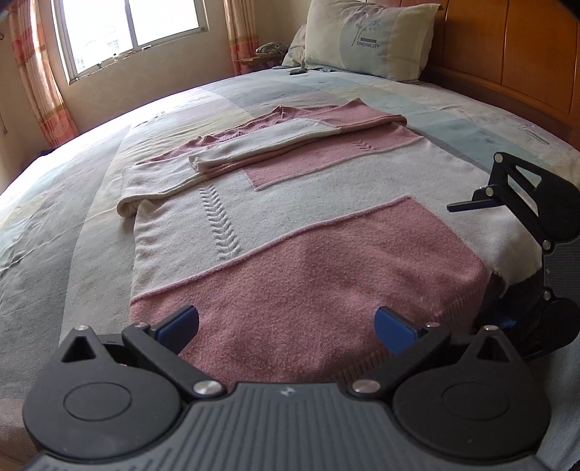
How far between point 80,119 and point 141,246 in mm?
2579

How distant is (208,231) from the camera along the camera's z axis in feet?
0.87

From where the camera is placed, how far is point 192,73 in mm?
2007

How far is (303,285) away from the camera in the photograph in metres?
0.20

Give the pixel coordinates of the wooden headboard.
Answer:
(525, 54)

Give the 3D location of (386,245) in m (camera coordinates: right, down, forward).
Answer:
(0.085, 0.002, 0.221)

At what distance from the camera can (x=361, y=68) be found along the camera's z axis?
2.840ft

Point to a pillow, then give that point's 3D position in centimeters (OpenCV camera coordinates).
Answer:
(366, 39), at (29.3, -74.9, 74.8)

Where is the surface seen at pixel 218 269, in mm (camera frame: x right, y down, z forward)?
(-57, 22, 223)

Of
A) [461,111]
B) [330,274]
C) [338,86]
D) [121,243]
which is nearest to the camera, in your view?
[330,274]

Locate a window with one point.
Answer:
(127, 25)

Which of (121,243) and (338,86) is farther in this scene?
(338,86)

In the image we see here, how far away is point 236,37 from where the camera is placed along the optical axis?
1.84 m

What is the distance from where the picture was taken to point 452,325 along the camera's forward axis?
0.568ft

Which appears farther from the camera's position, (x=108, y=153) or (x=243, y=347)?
(x=108, y=153)

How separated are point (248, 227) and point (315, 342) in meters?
0.13

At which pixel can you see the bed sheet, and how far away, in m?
[73,217], 0.349 m

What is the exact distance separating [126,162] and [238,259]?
0.43 m

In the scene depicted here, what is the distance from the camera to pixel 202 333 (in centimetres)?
18.2

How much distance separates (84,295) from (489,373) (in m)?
0.32

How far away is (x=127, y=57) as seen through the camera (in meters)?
1.66
